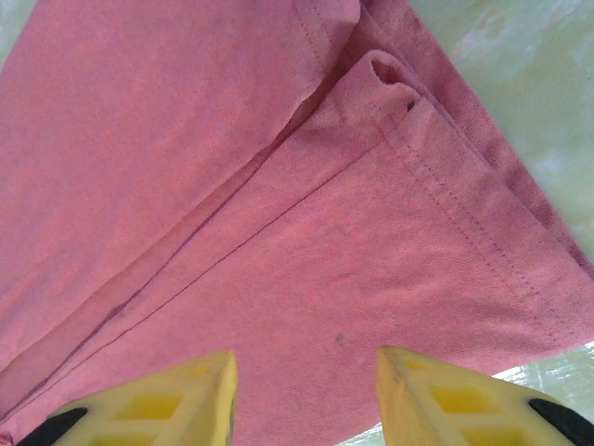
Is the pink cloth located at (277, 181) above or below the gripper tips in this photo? Above.
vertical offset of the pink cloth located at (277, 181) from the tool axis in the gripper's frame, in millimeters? 22 millimeters up.
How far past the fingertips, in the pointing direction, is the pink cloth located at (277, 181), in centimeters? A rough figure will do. 8 centimeters.
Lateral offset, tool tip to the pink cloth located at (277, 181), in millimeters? 12 millimeters to the left.
